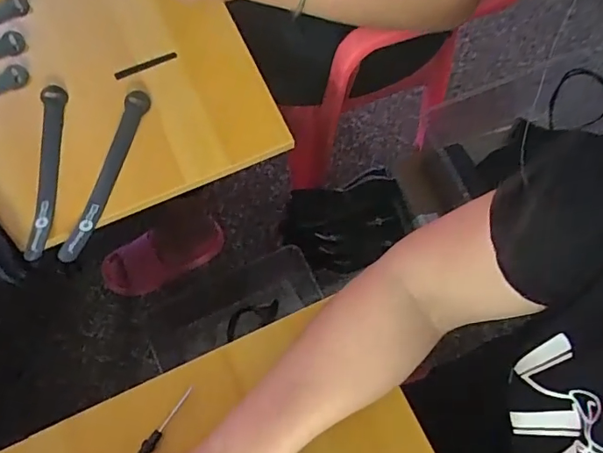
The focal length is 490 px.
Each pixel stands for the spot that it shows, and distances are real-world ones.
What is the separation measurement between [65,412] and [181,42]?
771mm

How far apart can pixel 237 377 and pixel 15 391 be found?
72.5cm

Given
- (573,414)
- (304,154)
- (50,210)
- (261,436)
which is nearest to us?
(573,414)

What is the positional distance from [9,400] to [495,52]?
1.348m

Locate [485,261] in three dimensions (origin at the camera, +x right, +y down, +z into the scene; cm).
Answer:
(12.8, 2.4, 35.5)

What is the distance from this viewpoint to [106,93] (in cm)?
53.7

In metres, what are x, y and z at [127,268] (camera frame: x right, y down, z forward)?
(-0.339, 0.081, 0.939)

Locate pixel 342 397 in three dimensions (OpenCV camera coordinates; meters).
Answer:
(0.030, 0.127, 0.371)

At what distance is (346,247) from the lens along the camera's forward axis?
2.917ft

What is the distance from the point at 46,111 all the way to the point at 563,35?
4.050 feet

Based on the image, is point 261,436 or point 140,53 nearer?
point 261,436

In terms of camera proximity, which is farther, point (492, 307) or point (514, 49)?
point (514, 49)

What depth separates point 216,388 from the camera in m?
0.403

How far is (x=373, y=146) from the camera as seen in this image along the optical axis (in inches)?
45.62

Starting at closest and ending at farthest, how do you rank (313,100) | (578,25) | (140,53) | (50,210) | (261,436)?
(261,436) < (50,210) < (140,53) < (313,100) < (578,25)

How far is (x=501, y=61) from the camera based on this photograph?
4.190 feet

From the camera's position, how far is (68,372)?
0.927 metres

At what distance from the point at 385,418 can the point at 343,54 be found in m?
0.412

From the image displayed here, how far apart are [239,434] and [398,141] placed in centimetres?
93.5

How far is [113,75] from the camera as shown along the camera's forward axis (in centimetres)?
54.0

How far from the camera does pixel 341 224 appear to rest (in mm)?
926

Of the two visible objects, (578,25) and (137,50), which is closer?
(137,50)

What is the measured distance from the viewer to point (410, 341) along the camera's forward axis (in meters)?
0.378
